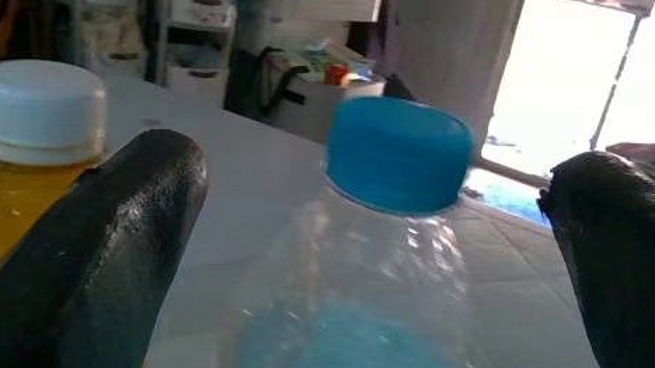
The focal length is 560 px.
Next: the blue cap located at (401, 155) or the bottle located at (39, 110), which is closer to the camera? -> the blue cap
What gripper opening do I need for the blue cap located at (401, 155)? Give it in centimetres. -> approx. 2.7 cm
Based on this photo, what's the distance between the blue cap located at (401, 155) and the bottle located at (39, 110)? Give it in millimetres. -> approx. 86 mm
